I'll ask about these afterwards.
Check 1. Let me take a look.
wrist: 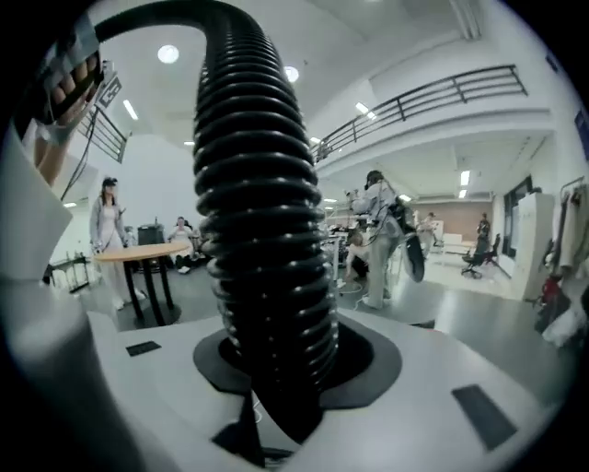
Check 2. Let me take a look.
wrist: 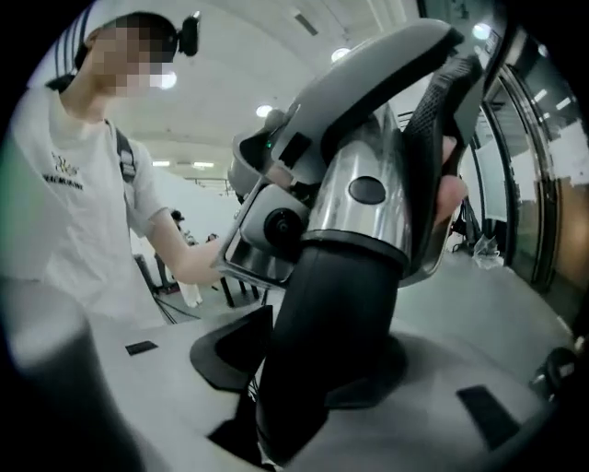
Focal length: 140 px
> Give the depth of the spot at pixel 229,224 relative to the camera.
The spot at pixel 229,224 lies at roughly 4.65 metres from the camera.
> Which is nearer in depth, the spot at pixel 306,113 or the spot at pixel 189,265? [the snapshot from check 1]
The nearer to the camera, of the spot at pixel 306,113 and the spot at pixel 189,265, is the spot at pixel 189,265.
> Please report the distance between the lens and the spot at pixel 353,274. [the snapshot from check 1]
Seen from the camera, the spot at pixel 353,274 lies at a depth of 2.39 metres.
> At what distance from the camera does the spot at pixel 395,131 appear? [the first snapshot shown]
The spot at pixel 395,131 is at a depth of 1.93 metres.
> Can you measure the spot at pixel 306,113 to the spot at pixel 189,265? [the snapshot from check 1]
The spot at pixel 306,113 and the spot at pixel 189,265 are 5.97 metres apart.
